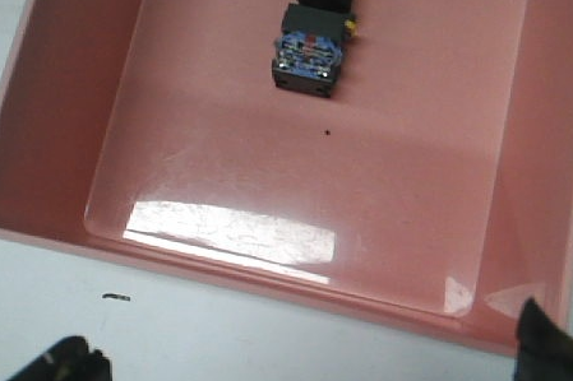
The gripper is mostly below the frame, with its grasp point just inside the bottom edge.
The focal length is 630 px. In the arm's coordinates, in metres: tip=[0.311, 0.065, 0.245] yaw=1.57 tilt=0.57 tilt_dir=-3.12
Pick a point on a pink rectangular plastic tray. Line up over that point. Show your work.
Pink rectangular plastic tray: at (411, 200)
Spot straight below the gripper: (316, 352)
Gap right in the image ≈ 0.055 m
Gap up in the image ≈ 0.080 m
Image right, in the arm's axes = (cos(yaw), sin(yaw)) = (cos(1.57), sin(1.57)) = (0.001, 1.000)
Image up, in the arm's axes = (-sin(yaw), cos(yaw)) = (-1.000, 0.001)
Move = gap right * image right + gap up * image up = 0.055 * (0.001, 1.000) + 0.080 * (-1.000, 0.001) = (-0.080, 0.055) m
Target = tip + move = (0.311, 0.065) + (-0.080, 0.055) = (0.231, 0.120) m
Length of the move = sqrt((-0.080)^2 + 0.055^2) = 0.097 m
Lined up already (within 0.02 m)? 0.097 >= 0.02, so no
